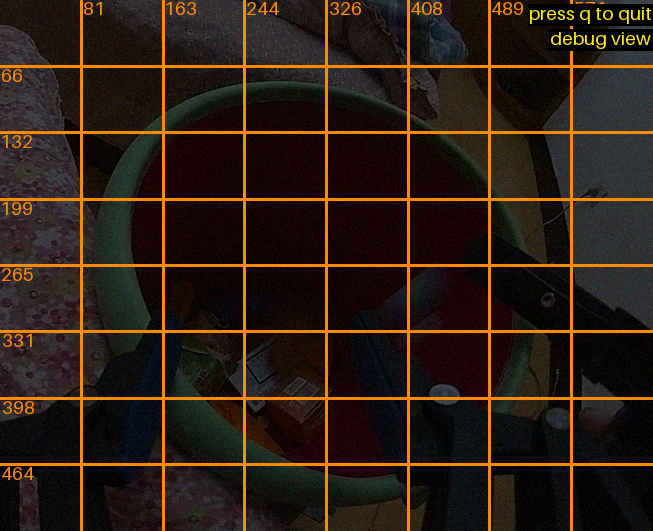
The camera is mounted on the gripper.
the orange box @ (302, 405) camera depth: 34.2 centimeters
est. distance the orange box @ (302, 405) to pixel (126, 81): 54.5 centimeters
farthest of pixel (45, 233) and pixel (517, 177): pixel (517, 177)
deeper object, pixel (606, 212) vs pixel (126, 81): pixel (606, 212)
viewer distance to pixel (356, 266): 36.1 centimeters
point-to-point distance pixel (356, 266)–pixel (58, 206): 25.6 centimeters
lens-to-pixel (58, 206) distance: 15.6 centimeters
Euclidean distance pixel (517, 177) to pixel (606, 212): 54.3 centimeters
